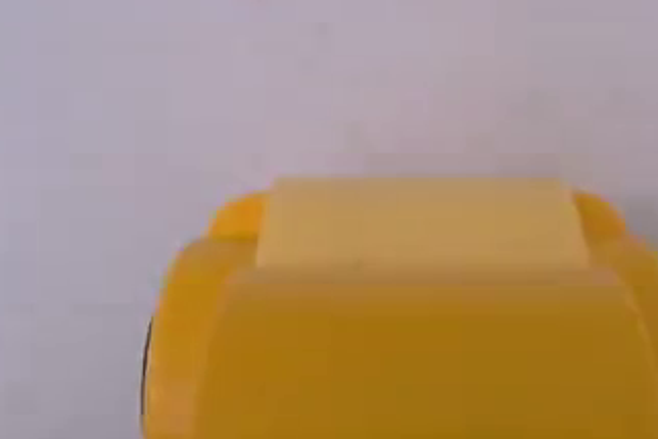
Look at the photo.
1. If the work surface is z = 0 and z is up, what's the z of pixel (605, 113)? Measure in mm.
0 mm
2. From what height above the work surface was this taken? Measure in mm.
114 mm
